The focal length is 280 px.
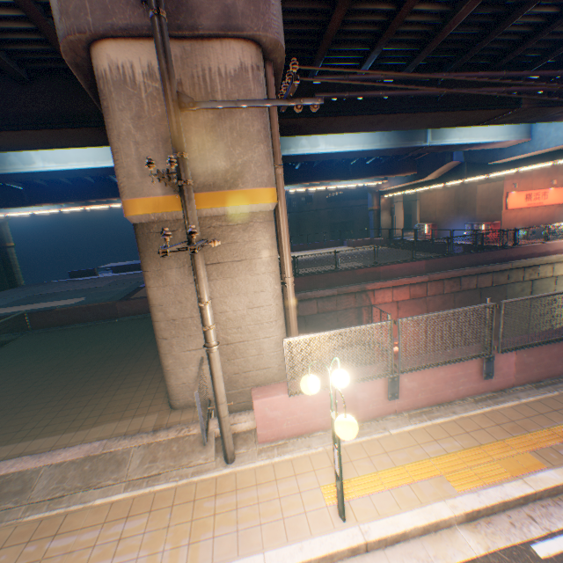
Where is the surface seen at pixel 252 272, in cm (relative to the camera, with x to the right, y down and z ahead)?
(-66, -21, 651)

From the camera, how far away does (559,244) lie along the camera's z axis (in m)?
19.3

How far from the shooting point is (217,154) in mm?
5859

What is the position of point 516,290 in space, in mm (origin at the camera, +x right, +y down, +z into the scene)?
(16040, 630, 19188)

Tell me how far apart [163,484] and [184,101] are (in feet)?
20.8

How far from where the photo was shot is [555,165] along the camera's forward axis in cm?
2733

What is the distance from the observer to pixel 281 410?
18.4 ft

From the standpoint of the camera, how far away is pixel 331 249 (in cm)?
3706

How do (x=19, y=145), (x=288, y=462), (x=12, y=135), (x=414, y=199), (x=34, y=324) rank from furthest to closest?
(x=414, y=199), (x=34, y=324), (x=19, y=145), (x=12, y=135), (x=288, y=462)

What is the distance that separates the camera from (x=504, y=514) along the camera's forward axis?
4.16 meters

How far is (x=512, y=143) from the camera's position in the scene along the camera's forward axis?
18578 millimetres

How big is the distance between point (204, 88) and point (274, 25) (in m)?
1.87

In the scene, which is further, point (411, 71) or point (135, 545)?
point (411, 71)

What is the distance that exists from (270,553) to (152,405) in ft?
14.9

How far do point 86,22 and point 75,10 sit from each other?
0.24 m

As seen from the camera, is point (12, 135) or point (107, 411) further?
point (12, 135)

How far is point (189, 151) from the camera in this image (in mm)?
5754

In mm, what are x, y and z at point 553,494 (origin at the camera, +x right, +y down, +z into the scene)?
(4197, 3289, 4340)

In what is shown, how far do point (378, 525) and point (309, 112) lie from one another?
11.2 meters

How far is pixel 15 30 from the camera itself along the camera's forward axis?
6.77m

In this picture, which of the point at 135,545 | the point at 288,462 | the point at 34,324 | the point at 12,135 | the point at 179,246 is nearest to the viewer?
the point at 179,246

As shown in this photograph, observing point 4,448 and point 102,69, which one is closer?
point 102,69

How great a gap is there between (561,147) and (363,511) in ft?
75.3
